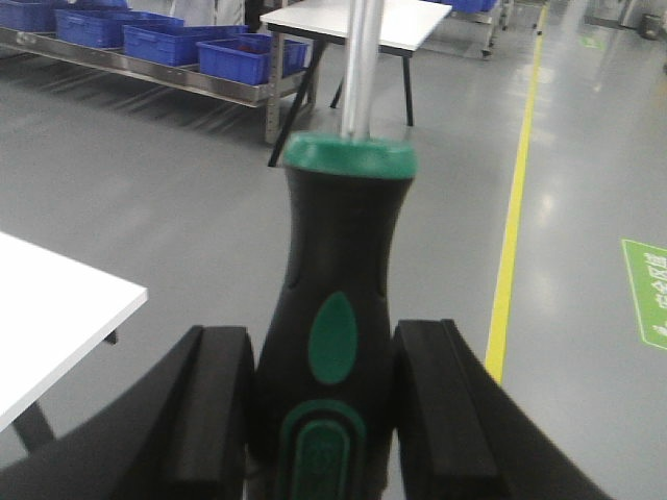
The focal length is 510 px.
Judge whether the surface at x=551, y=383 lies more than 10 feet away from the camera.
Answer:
no
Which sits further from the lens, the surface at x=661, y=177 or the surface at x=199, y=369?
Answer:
the surface at x=661, y=177
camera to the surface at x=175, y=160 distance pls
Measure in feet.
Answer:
around 8.3 feet
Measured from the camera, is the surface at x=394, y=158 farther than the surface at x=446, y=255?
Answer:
no
